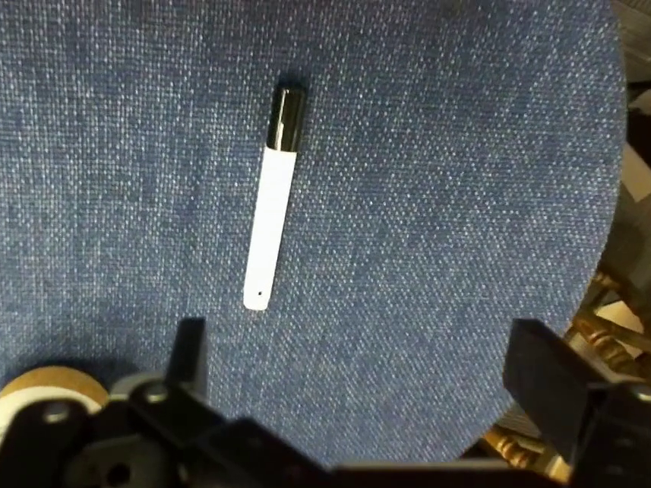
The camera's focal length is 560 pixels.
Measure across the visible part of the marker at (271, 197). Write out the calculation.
Actual span ≈ 14.2 cm
Edge pixels: (252, 309), (292, 86)
Span in the image = √((292 − 252)² + (309 − 86)²) = 227 px
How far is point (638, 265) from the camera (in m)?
1.26
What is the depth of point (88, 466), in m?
0.11
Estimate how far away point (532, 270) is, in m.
0.39
